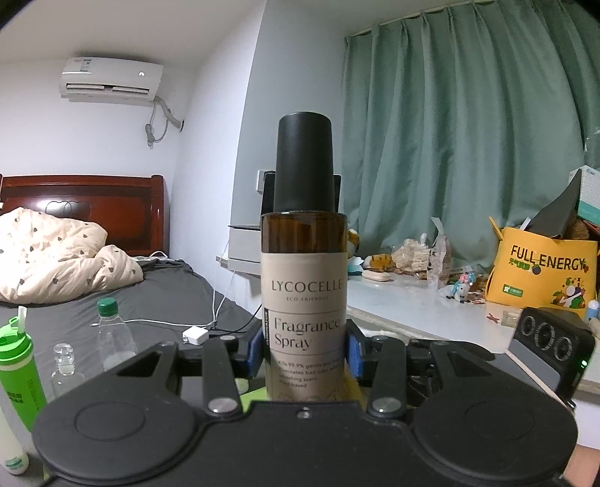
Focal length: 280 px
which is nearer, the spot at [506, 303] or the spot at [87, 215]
spot at [506, 303]

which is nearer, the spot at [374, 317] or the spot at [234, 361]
spot at [234, 361]

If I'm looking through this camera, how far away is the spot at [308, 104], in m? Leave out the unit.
1.25

